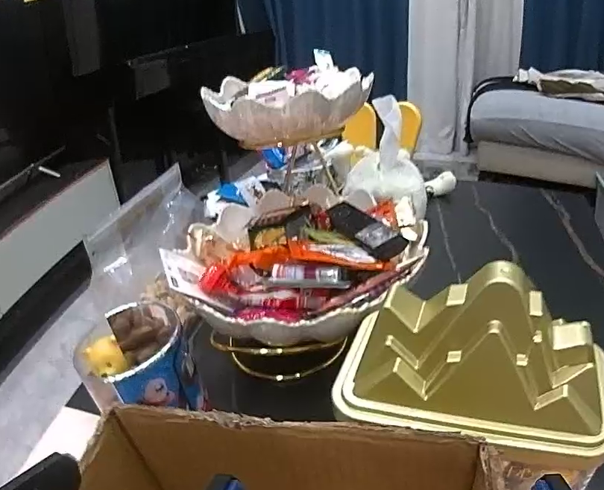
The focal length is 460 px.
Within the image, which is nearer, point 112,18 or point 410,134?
point 410,134

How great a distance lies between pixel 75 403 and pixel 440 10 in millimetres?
2314

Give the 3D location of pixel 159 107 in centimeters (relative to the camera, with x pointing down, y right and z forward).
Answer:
(-60.1, -61.0, 184.1)

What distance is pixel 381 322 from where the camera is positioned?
1.003ft

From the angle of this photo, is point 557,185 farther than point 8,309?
Yes

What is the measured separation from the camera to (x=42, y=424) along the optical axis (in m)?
1.009

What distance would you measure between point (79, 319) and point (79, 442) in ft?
3.623

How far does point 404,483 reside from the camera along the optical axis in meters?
0.234

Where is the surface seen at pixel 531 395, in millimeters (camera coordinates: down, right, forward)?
(92, 145, 254)

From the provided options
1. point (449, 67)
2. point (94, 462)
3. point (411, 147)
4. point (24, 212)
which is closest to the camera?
point (94, 462)

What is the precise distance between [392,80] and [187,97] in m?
1.068

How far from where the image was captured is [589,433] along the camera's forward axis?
240 mm

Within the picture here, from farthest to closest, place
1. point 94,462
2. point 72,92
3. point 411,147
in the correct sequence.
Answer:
point 72,92
point 411,147
point 94,462

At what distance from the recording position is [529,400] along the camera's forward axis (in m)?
0.254

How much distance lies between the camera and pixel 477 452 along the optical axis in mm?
206

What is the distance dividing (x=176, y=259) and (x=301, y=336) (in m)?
0.174

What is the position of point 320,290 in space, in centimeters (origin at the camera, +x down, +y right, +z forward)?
(4.3, 1.7, 43.6)

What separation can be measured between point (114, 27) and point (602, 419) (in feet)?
6.794

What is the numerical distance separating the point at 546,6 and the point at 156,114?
6.351 ft

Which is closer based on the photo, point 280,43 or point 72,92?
point 72,92

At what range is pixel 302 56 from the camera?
7.913 ft

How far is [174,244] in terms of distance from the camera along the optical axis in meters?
0.566

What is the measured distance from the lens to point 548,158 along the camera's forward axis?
1547 millimetres
